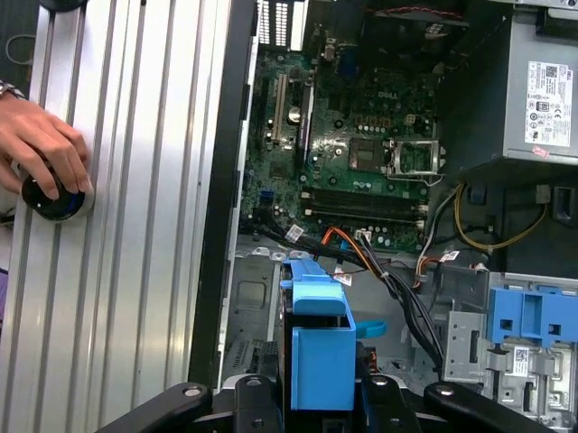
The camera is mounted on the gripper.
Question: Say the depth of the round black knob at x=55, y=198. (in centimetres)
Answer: approx. 41.6 centimeters

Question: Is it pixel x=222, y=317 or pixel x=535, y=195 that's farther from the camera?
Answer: pixel x=535, y=195

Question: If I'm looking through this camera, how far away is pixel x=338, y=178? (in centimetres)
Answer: approx. 46.1 centimeters

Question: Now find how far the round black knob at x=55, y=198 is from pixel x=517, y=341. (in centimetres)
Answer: approx. 50.2 centimeters

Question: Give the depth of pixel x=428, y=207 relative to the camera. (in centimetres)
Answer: approx. 47.0 centimeters

